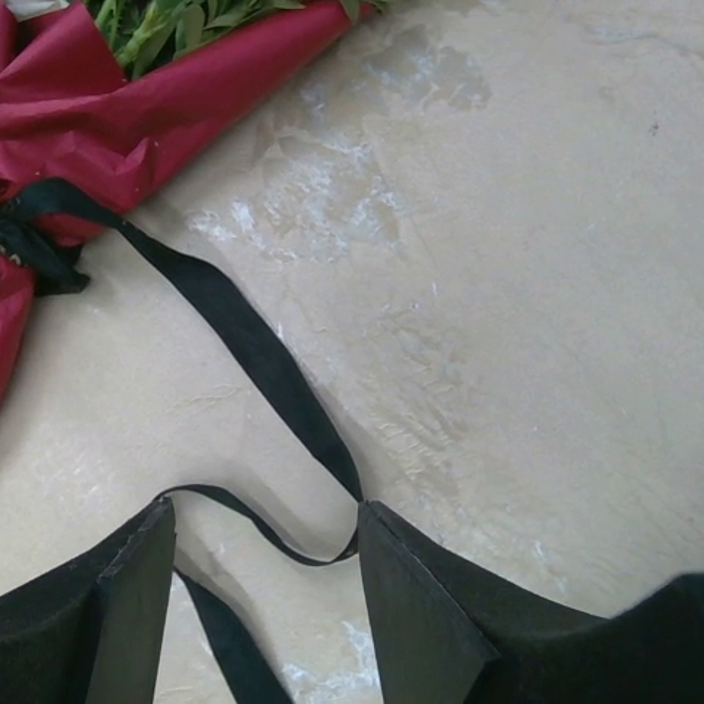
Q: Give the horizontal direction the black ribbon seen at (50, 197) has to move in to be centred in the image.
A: right
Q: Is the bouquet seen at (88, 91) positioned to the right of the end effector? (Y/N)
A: N
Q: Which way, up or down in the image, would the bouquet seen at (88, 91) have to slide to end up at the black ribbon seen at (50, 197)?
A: down
